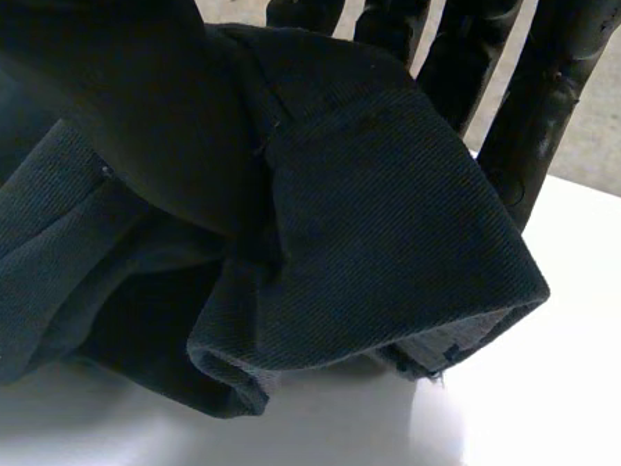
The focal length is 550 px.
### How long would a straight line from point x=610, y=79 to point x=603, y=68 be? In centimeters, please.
1.5

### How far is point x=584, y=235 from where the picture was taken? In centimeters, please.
46.2

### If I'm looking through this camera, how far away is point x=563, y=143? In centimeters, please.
64.7

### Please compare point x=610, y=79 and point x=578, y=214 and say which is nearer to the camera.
point x=578, y=214

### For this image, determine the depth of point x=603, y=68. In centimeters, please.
60.6

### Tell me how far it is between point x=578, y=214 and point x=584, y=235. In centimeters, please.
7.1

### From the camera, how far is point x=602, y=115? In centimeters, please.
62.3

